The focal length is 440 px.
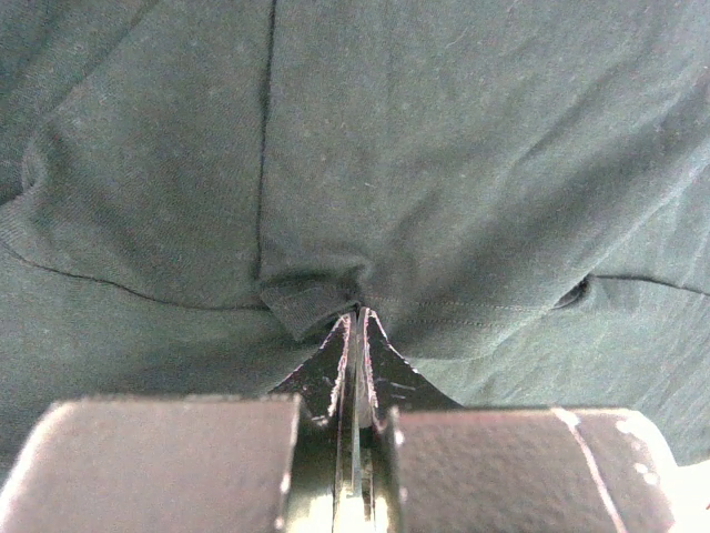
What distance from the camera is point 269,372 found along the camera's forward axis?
0.15m

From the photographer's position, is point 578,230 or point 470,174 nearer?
point 470,174

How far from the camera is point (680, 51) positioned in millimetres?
161

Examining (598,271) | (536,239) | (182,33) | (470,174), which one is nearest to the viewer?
(182,33)

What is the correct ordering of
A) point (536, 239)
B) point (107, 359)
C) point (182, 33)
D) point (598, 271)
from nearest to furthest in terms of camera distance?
point (182, 33) < point (107, 359) < point (536, 239) < point (598, 271)

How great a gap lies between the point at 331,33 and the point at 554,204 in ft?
0.37

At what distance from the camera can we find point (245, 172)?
128 mm

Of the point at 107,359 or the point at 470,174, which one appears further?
the point at 470,174

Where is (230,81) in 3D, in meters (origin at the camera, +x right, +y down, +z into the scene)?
(-0.035, -0.050, 0.116)

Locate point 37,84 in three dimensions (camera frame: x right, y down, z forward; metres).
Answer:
(-0.076, -0.043, 0.100)

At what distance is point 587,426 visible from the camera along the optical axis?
3.3 centimetres

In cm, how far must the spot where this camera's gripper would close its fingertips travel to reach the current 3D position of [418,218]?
4.4

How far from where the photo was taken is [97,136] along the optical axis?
0.11m

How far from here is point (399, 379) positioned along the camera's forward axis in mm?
88

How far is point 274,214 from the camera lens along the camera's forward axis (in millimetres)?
135

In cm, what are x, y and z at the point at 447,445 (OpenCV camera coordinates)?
(0.6, 1.3, 3.2)

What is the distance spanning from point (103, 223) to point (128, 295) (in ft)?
0.07

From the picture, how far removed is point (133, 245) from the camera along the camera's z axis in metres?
0.12

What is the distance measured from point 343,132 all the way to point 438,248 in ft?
0.19

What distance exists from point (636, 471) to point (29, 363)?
0.473ft

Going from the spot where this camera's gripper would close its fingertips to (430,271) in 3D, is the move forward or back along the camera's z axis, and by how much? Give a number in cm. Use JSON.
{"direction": "forward", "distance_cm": 2.1}

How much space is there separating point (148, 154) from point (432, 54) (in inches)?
3.51

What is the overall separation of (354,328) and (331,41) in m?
0.08

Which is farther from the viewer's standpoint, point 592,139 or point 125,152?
point 592,139

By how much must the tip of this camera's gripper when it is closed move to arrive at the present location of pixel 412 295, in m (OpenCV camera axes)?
(0.022, -0.008, 0.022)

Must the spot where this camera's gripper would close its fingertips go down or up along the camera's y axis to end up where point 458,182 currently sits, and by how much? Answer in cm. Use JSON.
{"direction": "up", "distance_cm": 5.0}

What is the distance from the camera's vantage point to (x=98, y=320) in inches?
4.79
